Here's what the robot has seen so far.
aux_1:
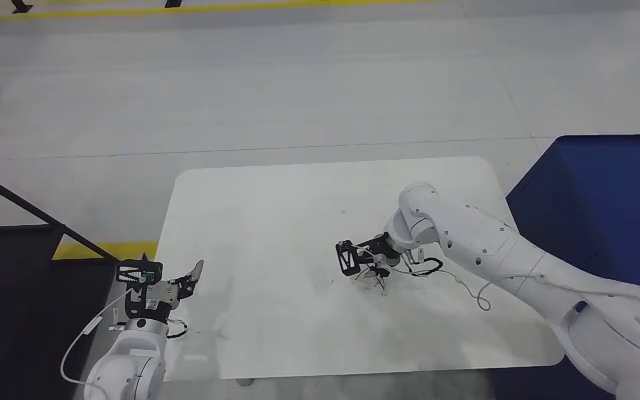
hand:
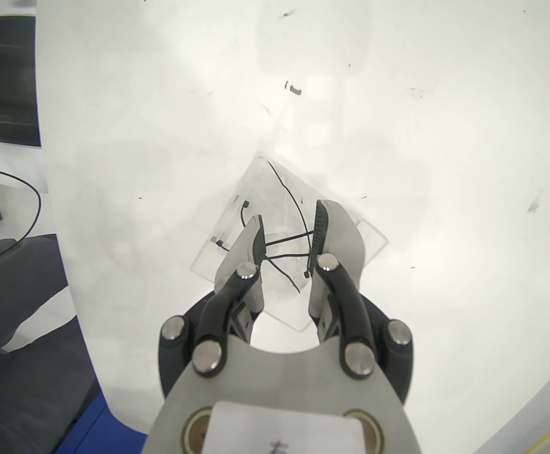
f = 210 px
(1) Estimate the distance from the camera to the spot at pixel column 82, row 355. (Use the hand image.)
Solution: 410 millimetres
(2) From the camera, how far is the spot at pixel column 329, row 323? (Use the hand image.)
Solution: 75 millimetres
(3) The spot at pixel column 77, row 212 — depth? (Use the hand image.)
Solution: 172 millimetres
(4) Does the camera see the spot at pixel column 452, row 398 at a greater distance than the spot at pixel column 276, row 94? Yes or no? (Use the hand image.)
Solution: yes
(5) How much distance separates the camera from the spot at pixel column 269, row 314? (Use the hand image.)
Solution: 190 millimetres
